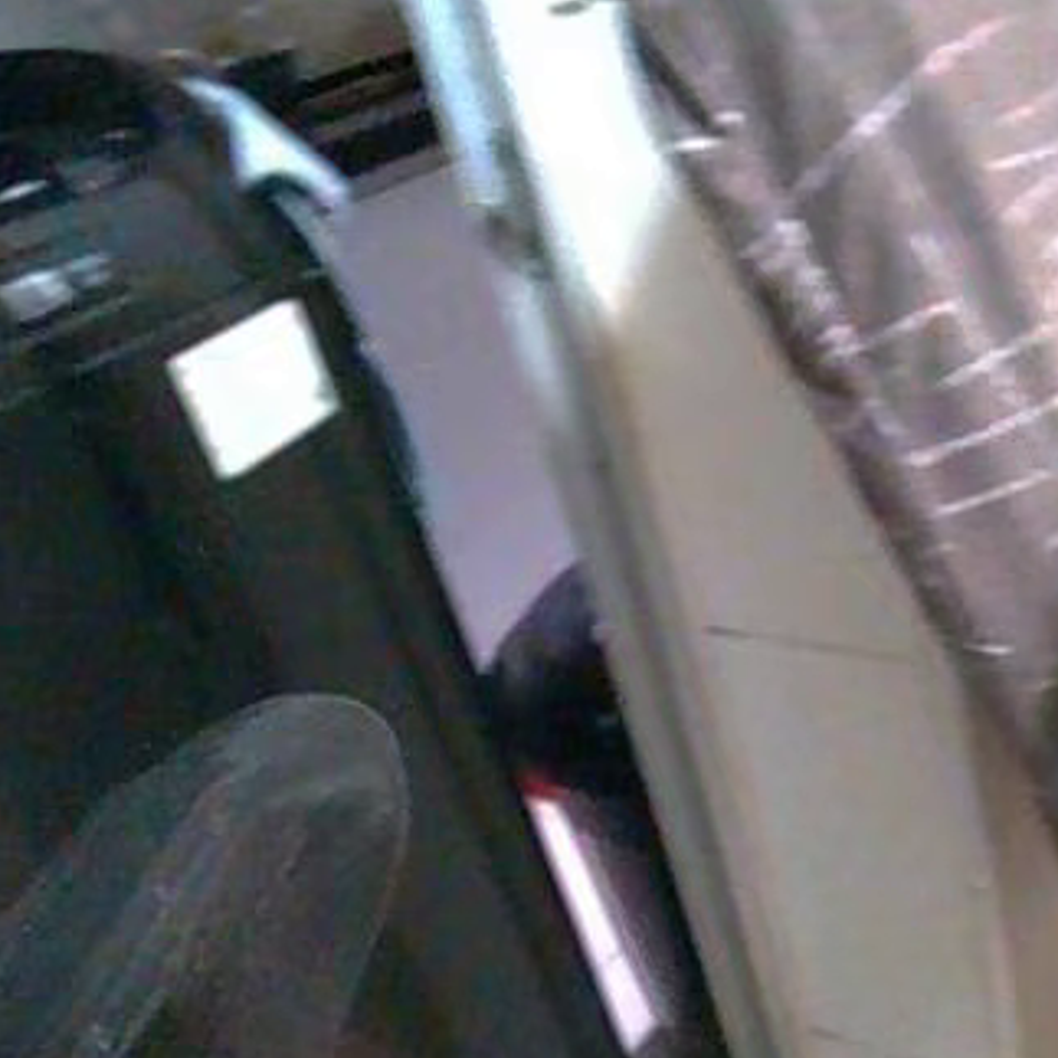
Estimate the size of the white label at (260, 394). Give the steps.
True size ~ 4.7 cm
Edge pixels: (229, 331), (285, 443)
Size in the image = sqrt((285 - 229)**2 + (443 - 331)**2) = 125 px
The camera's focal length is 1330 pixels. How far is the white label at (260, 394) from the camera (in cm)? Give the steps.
Distance = focal length * true size / size in the image = 1330 * 4.7 / 125 = 50.0 cm
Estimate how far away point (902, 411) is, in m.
0.343
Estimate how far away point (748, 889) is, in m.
0.775
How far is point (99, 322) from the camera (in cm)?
46.0
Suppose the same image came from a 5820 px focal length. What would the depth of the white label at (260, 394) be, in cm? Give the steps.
Distance = focal length * true size / size in the image = 5820 * 4.7 / 125 = 218.8 cm
